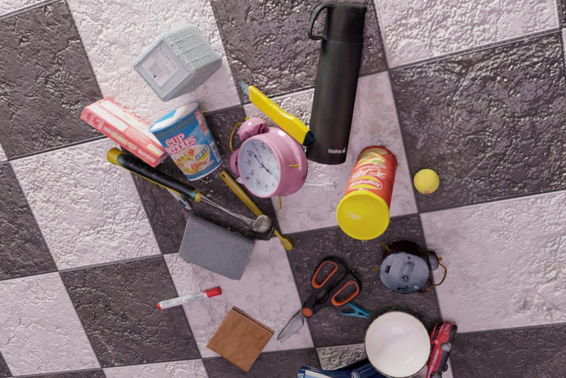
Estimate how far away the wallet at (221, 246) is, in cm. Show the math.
Edges: (183, 234), (248, 260)
Actual size across the view ≈ 13.1 cm
Apparent size = √((248 - 183)² + (260 - 234)²) = 70 px
Focal length ≈ 540 px
Depth = focal length · actual size / apparent size = 540 · 13.1 / 70 = 101.1 cm
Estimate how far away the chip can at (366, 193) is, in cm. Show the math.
Edges: (372, 145), (359, 240)
Actual size across the view ≈ 14.3 cm
Apparent size = √((372 - 359)² + (240 - 145)²) = 96 px
Depth = focal length · actual size / apparent size = 540 · 14.3 / 96 = 80.4 cm
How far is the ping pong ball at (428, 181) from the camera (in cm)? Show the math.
Edges: (413, 181), (439, 181)
Actual size across the view ≈ 4.4 cm
Apparent size = 439 - 413 = 26 px
Depth = focal length · actual size / apparent size = 540 · 4.4 / 26 = 91.4 cm
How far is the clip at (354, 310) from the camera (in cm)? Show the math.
Edges: (340, 311), (370, 315)
Actual size across the view ≈ 5.6 cm
Apparent size = √((370 - 340)² + (315 - 311)²) = 30 px
Depth = focal length · actual size / apparent size = 540 · 5.6 / 30 = 100.8 cm
